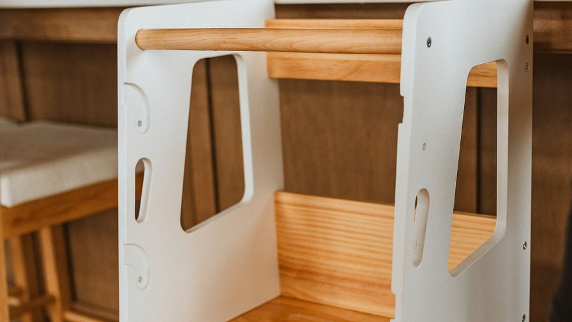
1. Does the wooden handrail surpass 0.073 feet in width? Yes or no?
yes
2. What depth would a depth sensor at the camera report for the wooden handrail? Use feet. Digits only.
6
